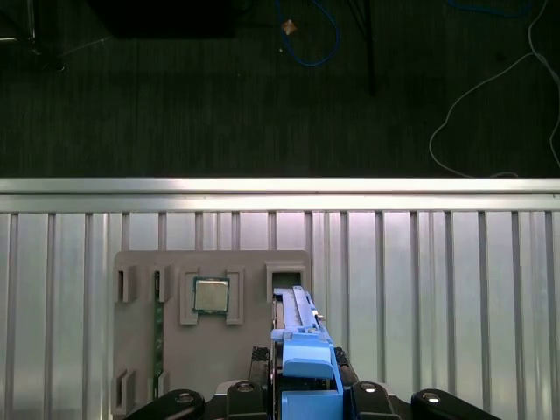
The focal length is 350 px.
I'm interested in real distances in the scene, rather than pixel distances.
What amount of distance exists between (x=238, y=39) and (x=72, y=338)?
1131mm

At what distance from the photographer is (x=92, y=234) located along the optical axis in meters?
0.370

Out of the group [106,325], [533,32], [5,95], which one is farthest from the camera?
[533,32]

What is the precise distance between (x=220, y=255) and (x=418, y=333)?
236 mm

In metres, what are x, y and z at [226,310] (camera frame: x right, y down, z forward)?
(-0.055, 0.098, 0.352)

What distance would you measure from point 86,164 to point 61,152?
3.69 inches

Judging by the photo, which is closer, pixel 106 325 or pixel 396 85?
pixel 106 325

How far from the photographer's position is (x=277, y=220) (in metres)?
0.379

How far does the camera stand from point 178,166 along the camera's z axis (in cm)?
118.6

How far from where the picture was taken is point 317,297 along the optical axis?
14.84 inches

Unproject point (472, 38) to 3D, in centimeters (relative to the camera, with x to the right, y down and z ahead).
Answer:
(71.0, -64.5, 125.9)

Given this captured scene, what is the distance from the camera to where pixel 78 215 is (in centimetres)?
36.9

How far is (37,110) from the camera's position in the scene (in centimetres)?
117.1

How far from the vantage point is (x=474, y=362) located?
1.258 ft

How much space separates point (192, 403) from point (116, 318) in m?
0.299

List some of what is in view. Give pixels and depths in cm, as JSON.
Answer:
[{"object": "small square chip", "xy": [210, 296], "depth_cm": 35.1}, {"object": "narrow green circuit strip", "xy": [157, 327], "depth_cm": 35.2}]

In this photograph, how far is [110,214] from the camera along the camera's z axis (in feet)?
1.215

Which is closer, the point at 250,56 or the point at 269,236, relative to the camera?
the point at 269,236
